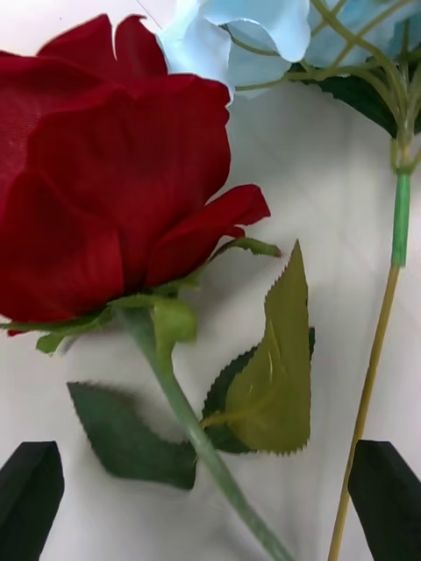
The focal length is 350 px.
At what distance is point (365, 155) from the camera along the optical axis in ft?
0.521

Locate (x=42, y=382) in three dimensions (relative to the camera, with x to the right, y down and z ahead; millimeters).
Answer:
(-61, 37, 125)

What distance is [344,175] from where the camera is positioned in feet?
0.511

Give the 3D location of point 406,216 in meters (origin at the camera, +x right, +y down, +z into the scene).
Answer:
(0.090, -0.029, 0.155)

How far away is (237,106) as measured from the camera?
0.151m

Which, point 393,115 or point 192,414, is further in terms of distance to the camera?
point 393,115

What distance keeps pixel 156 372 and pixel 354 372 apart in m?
0.083

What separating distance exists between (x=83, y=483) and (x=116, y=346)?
0.164ft

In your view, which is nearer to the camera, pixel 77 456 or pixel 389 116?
pixel 77 456

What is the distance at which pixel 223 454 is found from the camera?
0.132m

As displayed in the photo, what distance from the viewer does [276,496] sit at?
0.133 meters

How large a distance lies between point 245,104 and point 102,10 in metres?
0.073

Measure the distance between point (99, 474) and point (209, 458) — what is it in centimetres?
4.0

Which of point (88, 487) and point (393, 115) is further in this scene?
point (393, 115)

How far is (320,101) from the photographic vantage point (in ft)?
0.520

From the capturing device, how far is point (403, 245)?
6.03 inches

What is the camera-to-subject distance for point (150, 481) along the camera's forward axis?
0.415 feet

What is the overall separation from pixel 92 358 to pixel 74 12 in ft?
0.475

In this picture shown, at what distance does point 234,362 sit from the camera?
13.6 cm

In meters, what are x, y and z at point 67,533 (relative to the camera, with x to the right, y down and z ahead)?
(-0.050, 0.090, 0.120)

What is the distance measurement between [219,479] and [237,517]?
18mm
